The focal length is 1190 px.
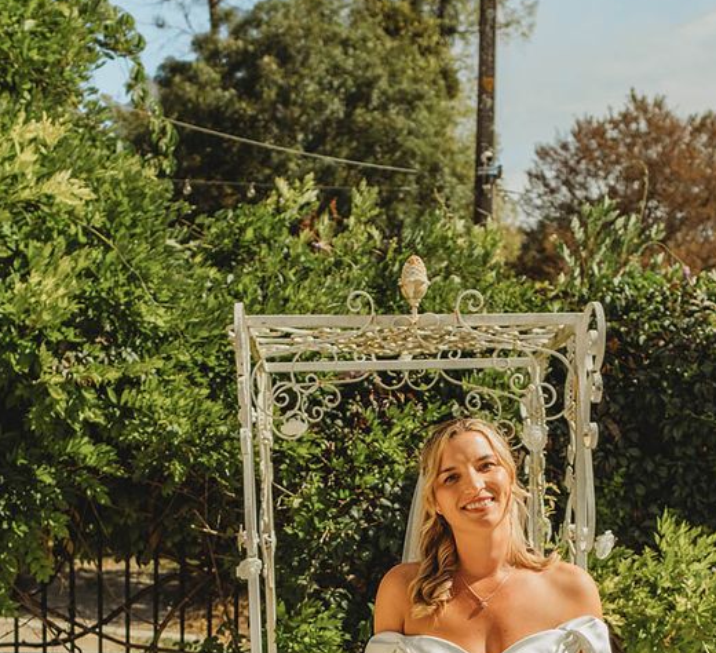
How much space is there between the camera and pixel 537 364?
478cm

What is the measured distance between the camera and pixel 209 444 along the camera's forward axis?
4833 mm

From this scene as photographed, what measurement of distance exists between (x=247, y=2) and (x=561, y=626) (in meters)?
18.9

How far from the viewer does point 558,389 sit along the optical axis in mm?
5528

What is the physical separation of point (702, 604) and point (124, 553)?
8.23ft

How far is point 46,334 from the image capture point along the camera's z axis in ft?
14.4

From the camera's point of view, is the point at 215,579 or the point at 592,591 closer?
the point at 592,591

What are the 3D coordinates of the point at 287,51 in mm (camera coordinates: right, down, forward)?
(-1101, -4271, 18667)

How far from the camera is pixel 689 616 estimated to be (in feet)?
15.2

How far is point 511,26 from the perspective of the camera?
77.3ft

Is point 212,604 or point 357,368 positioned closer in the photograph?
point 357,368

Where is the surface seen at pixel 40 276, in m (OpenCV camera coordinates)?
(-1.14, -0.18, 4.30)

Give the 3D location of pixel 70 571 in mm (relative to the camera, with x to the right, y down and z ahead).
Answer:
(-1269, 1081, 5280)

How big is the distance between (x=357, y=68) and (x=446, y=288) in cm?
1372

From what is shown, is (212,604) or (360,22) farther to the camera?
(360,22)

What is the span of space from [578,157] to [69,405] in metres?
15.3

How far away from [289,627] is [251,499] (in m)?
0.94

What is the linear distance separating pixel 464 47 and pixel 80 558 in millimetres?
18381

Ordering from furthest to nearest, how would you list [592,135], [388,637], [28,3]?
[592,135]
[28,3]
[388,637]

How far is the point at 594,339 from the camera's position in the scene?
4175 millimetres

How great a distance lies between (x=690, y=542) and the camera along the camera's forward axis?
196 inches

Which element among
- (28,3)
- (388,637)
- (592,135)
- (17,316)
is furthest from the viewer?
(592,135)

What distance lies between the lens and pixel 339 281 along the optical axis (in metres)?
5.41
